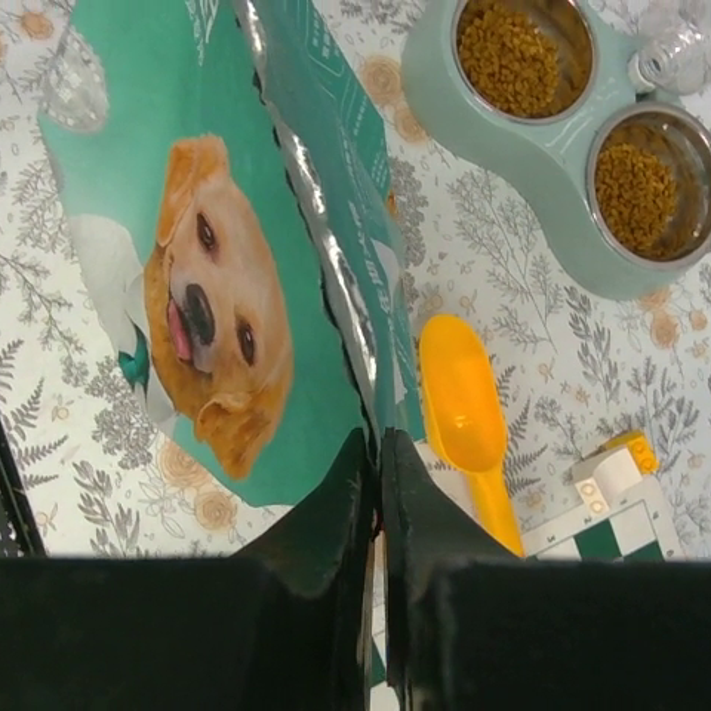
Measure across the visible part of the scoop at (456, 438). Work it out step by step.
Physical size ≈ 5.7 cm
Edge pixels: (430, 442), (505, 432)
Apparent size = √((505 − 430)² + (442 − 432)²) = 76 px
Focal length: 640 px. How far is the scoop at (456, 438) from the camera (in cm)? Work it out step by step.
Depth = focal length × physical size / apparent size = 640 × 5.7 / 76 = 48.0 cm
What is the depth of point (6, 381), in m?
0.431
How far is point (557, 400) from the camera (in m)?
0.538
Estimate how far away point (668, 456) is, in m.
0.566
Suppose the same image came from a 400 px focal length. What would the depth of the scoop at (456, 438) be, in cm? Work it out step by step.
Depth = focal length × physical size / apparent size = 400 × 5.7 / 76 = 30.0 cm
